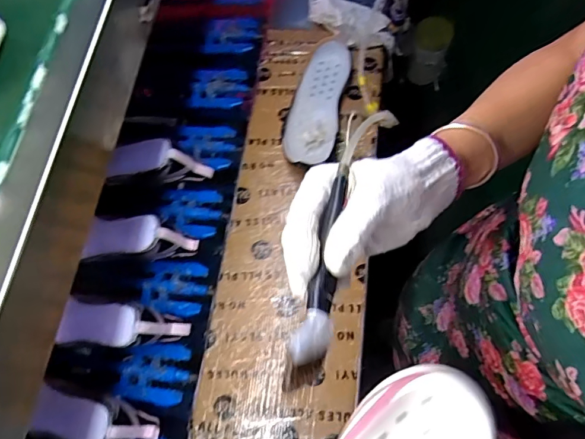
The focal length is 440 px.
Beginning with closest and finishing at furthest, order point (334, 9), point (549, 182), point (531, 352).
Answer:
1. point (549, 182)
2. point (531, 352)
3. point (334, 9)

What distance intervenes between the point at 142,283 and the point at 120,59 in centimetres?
37.3

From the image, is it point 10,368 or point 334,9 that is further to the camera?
point 334,9

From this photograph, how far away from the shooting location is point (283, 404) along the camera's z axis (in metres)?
0.60

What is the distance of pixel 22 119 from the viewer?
37.8cm

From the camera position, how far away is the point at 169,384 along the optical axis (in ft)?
2.15

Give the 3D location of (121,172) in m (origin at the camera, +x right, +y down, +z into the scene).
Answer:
(-0.284, -0.077, 0.721)

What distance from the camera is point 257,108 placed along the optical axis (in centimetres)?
80.1

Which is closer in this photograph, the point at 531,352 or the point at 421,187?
the point at 421,187

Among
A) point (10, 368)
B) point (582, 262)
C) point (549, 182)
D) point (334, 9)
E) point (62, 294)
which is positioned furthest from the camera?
point (334, 9)

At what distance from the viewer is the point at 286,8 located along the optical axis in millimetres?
943

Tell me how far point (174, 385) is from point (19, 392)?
215mm

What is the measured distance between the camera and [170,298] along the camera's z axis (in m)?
0.71

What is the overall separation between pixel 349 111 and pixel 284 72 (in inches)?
5.89

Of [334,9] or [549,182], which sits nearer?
[549,182]

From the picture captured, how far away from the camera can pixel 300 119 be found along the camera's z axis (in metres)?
0.77

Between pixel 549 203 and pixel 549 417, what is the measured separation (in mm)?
218

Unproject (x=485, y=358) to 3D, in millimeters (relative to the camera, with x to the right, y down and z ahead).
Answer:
(194, 140, 446)

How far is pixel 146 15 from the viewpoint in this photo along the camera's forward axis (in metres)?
0.48

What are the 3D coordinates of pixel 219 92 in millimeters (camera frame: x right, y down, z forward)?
(-145, -248, 870)

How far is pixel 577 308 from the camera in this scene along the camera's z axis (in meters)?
0.24

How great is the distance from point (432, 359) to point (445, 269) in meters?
0.14

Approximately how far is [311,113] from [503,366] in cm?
50.8
